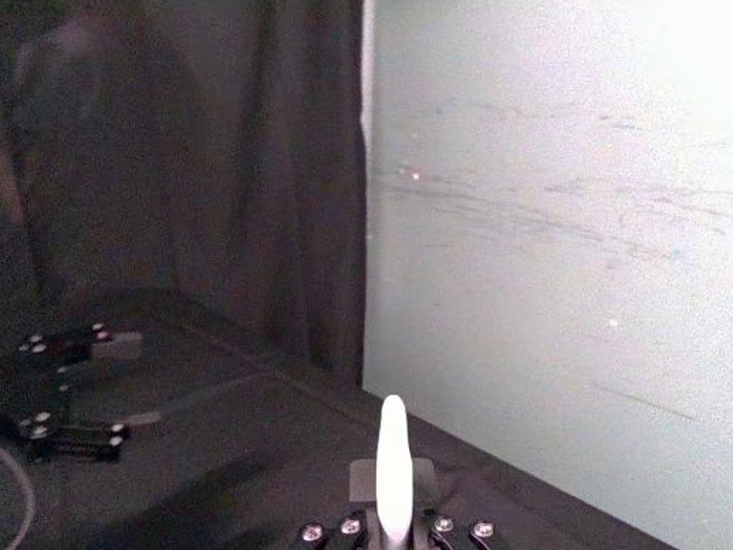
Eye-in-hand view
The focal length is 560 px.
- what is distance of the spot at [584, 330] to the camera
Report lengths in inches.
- About 29.0 inches.
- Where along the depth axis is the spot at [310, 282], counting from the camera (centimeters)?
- About 94.0 centimeters.
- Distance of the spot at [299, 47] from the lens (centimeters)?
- About 82.0 centimeters.
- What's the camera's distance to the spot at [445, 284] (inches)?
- About 34.3 inches.
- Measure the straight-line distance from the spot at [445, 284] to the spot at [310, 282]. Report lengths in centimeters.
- About 22.7 centimeters.
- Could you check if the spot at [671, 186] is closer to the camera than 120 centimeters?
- Yes.
